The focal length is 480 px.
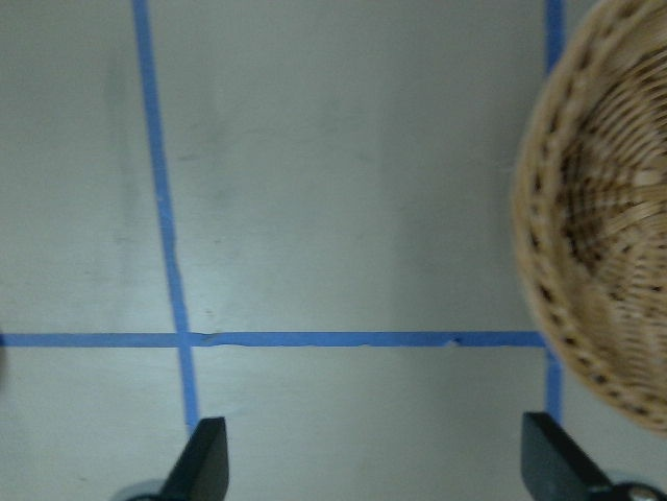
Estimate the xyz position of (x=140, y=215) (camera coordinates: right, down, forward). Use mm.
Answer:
(-127, -23, 314)

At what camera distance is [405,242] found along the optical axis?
29.5cm

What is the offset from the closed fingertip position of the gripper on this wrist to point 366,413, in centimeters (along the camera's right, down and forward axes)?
(0.8, 5.0, 15.9)

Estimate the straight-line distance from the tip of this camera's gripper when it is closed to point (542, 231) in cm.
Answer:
11.7

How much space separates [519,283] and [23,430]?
0.367 m

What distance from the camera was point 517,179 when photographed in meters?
0.214

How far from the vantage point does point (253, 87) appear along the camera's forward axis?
29.0cm

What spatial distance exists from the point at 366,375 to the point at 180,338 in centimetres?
12.7

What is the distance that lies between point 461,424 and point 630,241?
15.0cm

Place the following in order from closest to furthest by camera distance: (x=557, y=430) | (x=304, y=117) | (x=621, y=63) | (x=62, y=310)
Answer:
(x=557, y=430) → (x=621, y=63) → (x=304, y=117) → (x=62, y=310)

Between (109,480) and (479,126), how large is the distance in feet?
1.164

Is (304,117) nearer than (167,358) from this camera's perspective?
Yes

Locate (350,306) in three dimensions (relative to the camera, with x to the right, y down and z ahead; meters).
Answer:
(0.009, 0.035, 0.307)

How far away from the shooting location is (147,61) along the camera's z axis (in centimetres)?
29.5

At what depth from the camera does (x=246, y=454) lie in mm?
337

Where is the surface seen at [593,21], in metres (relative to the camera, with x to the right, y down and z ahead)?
(0.105, -0.093, 0.197)

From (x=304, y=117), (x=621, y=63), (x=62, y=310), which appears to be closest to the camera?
(x=621, y=63)

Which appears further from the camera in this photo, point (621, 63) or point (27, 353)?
point (27, 353)

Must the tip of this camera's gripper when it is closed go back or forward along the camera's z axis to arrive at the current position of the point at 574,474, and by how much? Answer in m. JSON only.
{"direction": "back", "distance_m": 0.049}

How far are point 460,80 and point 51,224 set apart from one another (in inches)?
10.88

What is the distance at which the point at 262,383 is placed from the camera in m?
0.325

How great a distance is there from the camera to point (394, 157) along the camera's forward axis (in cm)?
28.7

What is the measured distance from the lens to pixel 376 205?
0.293m

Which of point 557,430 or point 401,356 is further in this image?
point 401,356

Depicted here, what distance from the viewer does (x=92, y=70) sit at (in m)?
0.300

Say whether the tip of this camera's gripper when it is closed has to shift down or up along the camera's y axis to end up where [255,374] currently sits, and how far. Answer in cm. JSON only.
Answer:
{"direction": "down", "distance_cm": 2.5}

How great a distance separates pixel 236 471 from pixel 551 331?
0.777ft
